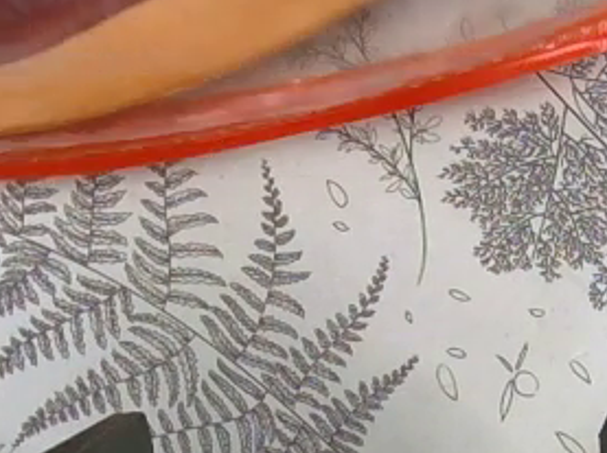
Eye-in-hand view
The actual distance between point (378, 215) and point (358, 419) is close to 56 millimeters.
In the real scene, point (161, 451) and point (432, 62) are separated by 130 millimeters, point to point.
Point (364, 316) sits 232 millimeters from the camera.
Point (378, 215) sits 238 millimeters from the camera.
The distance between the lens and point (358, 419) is 225 millimeters.
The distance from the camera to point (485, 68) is 237 millimeters.
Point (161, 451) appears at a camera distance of 229 millimeters.
